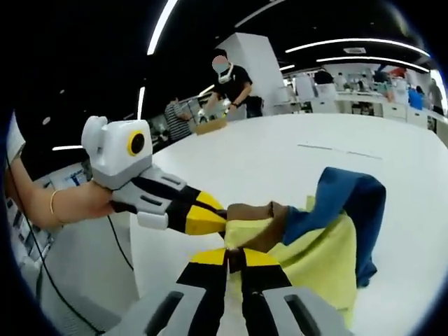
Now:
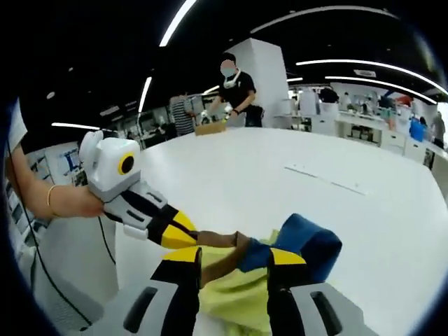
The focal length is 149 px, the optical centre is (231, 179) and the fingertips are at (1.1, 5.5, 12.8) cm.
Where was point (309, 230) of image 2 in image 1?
[349, 178]
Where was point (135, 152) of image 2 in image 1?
[145, 130]
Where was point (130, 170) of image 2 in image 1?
[141, 151]
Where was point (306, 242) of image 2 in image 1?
[348, 194]
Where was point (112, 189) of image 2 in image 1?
[121, 173]
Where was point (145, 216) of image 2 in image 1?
[162, 200]
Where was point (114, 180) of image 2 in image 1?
[123, 162]
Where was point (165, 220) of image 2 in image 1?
[187, 203]
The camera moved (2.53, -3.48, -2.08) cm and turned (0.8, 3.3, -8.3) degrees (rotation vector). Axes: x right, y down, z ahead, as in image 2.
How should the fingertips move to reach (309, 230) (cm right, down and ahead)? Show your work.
Match in image 1: (349, 178)
Lens distortion: too large to triangulate
Estimated depth ~ 14.0 cm
Right of the camera ~ 8.6 cm
Down from the camera ~ 5.5 cm
From the fingertips = (right, down, depth) - fingertips = (8.6, 5.5, 14.0) - (1.1, 5.5, 12.8) = (7.5, 0.0, 1.2) cm
Is that point where the fingertips would close? no
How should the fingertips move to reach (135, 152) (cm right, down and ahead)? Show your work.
Match in image 1: (145, 130)
Lens distortion: too large to triangulate
Estimated depth ~ 15.5 cm
Right of the camera ~ -12.0 cm
Down from the camera ~ -3.5 cm
From the fingertips = (right, down, depth) - fingertips = (-12.0, -3.5, 15.5) - (1.1, 5.5, 12.8) = (-13.1, -9.0, 2.7) cm
Is that point where the fingertips would close? no
